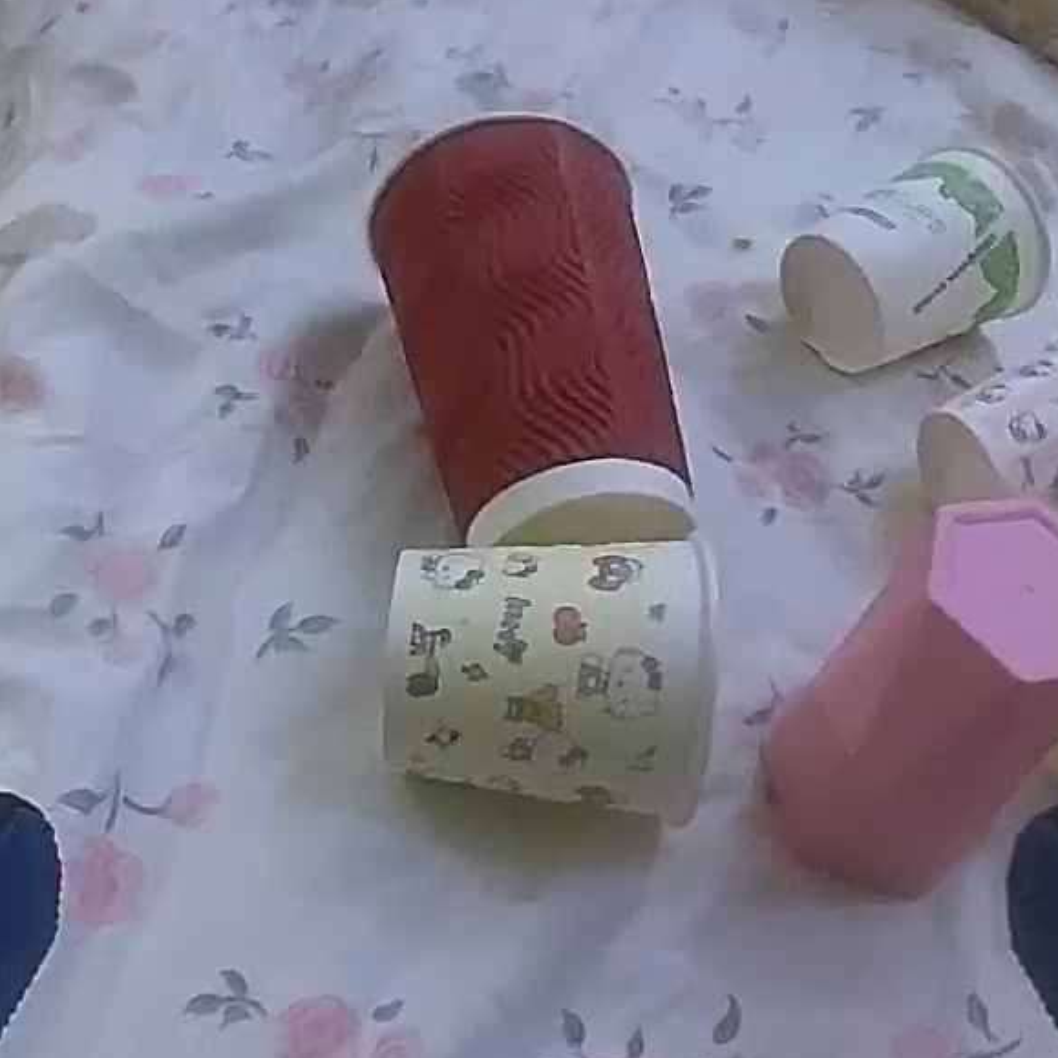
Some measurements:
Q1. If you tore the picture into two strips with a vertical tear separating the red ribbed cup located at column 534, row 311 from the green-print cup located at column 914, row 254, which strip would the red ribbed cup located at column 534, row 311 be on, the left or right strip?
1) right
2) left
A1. 2) left

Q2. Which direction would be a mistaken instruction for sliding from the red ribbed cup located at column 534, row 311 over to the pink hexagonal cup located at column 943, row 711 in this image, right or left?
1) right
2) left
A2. 2) left

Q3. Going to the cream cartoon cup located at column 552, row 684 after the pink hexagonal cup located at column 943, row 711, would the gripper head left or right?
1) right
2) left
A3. 2) left

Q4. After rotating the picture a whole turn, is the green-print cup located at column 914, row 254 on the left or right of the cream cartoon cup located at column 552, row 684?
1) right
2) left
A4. 1) right

